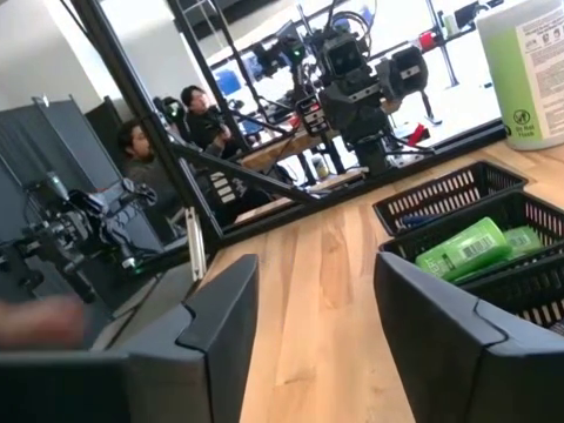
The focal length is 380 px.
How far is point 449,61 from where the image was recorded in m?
3.039

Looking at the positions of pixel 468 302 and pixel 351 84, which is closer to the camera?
pixel 468 302

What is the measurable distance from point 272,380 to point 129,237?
1.875 ft

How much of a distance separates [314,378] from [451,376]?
0.311 metres

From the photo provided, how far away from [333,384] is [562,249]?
0.217 metres

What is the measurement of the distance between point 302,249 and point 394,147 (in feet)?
0.916

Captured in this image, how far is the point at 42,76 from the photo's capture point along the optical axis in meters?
2.961

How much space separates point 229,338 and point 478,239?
1.081ft

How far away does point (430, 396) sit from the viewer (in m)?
0.075

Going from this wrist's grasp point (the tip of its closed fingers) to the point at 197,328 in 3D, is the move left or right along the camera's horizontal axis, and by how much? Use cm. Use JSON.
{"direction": "left", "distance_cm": 2.7}

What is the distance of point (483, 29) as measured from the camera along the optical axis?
54.2cm

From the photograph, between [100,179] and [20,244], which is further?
[100,179]

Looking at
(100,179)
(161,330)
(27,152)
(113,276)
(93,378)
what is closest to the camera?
(93,378)

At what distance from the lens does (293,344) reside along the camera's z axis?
0.412 metres

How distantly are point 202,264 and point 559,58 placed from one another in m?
0.652

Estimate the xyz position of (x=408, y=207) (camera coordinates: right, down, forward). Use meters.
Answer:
(0.172, -0.006, 0.515)

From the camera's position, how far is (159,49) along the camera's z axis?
9.918ft

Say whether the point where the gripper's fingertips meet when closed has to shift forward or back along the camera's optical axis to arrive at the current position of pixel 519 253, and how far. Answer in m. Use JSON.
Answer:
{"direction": "forward", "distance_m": 0.226}

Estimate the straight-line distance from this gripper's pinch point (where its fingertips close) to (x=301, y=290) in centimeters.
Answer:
40.9

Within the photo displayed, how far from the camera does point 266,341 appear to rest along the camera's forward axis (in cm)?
43.8

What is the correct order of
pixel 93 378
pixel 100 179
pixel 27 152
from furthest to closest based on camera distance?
pixel 100 179 → pixel 27 152 → pixel 93 378

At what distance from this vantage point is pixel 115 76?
0.684 metres

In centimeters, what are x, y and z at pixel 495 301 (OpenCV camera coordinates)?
(16.4, 6.9, 28.9)

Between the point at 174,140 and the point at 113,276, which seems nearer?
the point at 174,140

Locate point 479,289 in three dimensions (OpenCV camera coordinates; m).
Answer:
(0.152, 0.060, 0.289)

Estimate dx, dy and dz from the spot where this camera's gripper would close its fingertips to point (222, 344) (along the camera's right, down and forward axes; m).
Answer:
(-0.023, 0.005, -0.041)

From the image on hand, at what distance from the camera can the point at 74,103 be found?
2.797m
